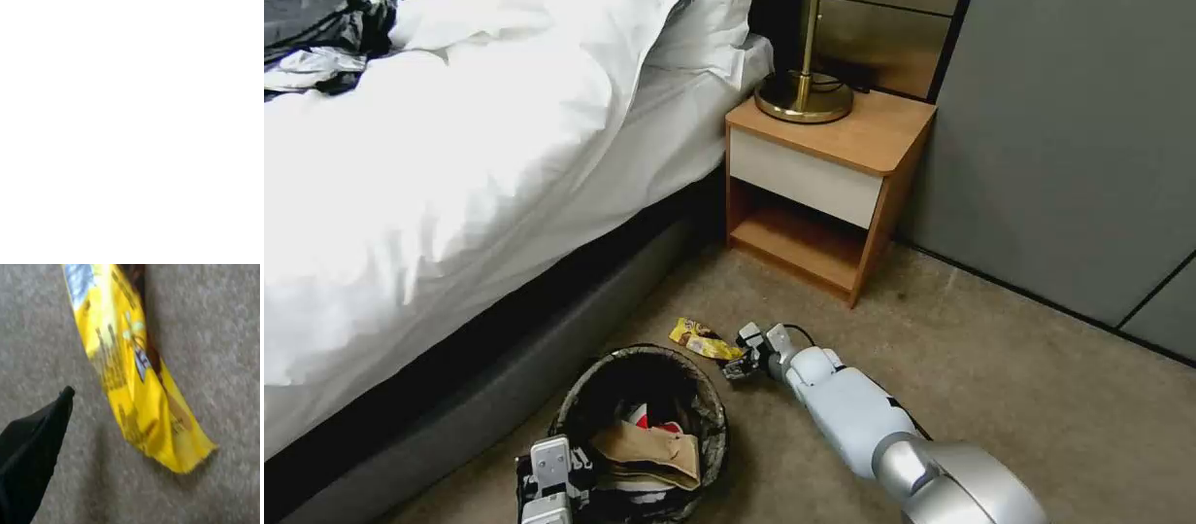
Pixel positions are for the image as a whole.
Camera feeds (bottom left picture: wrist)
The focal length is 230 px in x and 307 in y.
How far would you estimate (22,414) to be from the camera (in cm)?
15.9

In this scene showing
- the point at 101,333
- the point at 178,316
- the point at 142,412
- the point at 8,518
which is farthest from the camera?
the point at 178,316

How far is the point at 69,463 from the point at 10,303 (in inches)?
4.35

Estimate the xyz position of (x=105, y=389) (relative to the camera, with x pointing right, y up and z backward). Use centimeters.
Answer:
(-1.3, 0.2, -12.9)

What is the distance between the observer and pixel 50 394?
0.161 m

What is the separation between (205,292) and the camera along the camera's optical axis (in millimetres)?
177

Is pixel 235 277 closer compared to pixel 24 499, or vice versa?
pixel 24 499

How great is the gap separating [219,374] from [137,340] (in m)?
0.074

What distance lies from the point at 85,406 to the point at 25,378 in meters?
0.046

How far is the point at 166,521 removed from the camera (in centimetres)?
12.9

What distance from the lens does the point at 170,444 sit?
0.334 feet

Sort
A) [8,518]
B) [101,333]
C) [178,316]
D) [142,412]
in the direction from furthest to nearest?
1. [178,316]
2. [101,333]
3. [142,412]
4. [8,518]

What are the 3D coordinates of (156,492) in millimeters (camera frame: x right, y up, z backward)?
(17, -45, -135)

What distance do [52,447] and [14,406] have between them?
0.072 meters

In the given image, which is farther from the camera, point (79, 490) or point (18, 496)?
point (79, 490)

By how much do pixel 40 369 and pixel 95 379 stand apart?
0.040 meters

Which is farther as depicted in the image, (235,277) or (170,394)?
(235,277)

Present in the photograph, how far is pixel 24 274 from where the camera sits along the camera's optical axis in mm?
198

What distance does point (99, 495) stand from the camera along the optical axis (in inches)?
5.42

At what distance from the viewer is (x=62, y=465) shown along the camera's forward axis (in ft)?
0.477

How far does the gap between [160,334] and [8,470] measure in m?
0.122

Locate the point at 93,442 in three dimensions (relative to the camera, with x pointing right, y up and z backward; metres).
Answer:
(-0.023, -0.023, -0.148)

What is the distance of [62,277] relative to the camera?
0.193 metres
